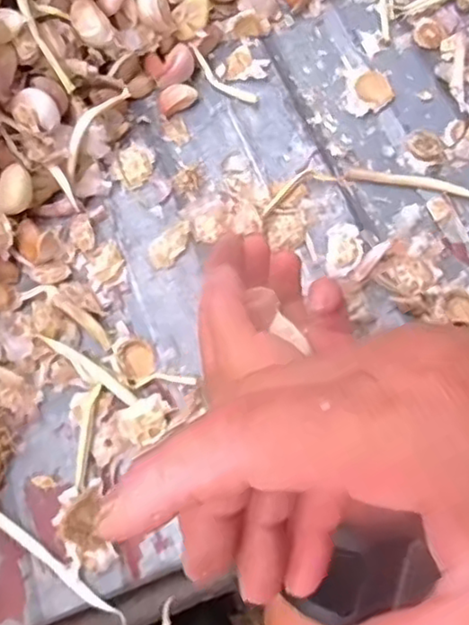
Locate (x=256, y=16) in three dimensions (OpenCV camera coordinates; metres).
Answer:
(0.015, -0.197, 0.424)

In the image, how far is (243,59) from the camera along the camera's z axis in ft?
1.38

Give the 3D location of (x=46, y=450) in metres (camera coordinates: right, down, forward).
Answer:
(-0.099, 0.072, 0.354)

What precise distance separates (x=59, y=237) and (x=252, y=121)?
0.14 m

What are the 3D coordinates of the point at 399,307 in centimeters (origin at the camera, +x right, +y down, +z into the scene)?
(9.0, -0.4, 37.0)

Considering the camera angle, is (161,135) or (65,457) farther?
(161,135)

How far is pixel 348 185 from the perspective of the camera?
398 millimetres

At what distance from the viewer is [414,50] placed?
16.77 inches

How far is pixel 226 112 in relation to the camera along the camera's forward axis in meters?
0.42

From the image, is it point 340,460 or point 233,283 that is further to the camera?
point 233,283

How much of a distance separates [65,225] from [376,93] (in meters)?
0.21

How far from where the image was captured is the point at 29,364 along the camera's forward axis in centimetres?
36.1

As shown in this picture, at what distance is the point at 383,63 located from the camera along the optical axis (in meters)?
0.42

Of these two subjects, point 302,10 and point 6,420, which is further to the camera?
point 302,10

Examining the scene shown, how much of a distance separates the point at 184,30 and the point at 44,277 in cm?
17.9

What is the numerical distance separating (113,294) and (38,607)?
0.16 meters

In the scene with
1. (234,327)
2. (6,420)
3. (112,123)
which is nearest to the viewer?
(234,327)

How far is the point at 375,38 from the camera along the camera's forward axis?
16.89 inches

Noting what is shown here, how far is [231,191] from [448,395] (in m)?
0.28

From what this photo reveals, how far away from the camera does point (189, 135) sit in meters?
0.41

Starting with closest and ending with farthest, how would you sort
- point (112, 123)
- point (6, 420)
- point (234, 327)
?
point (234, 327), point (6, 420), point (112, 123)

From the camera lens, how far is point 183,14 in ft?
1.30

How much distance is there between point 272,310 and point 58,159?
0.16 metres
